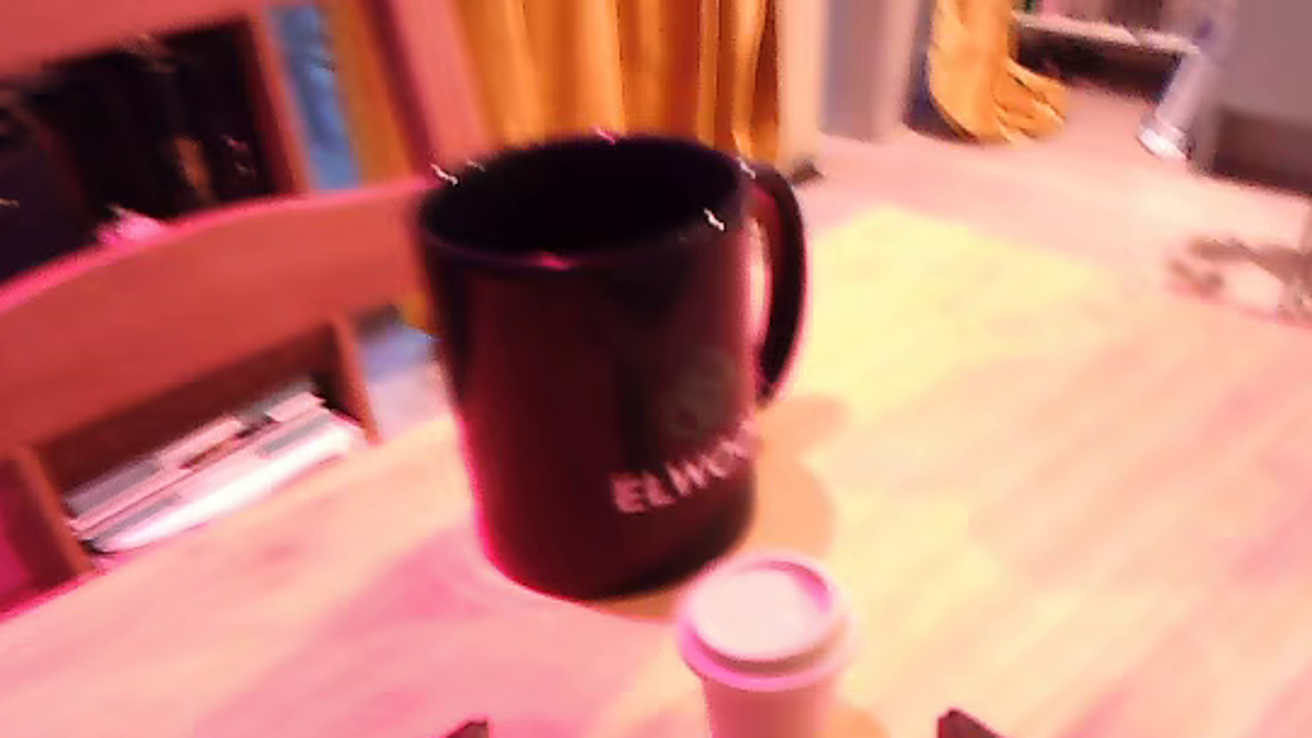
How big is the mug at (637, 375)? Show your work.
True size ~ 12.0 cm
Opposite edges: (593, 136), (675, 576)
Apparent size = sqrt((675 - 593)**2 + (576 - 136)**2) = 448 px
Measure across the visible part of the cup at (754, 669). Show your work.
True size ~ 2.8 cm
Opposite edges: (693, 669), (841, 669)
Apparent size = 841 - 693 = 148 px
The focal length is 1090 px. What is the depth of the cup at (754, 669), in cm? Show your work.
Distance = focal length * true size / apparent size = 1090 * 2.8 / 148 = 20.6 cm
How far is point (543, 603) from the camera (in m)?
0.287
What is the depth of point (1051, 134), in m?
2.586
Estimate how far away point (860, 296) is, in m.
0.412
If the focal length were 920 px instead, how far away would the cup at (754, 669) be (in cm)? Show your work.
Distance = focal length * true size / apparent size = 920 * 2.8 / 148 = 17.4 cm
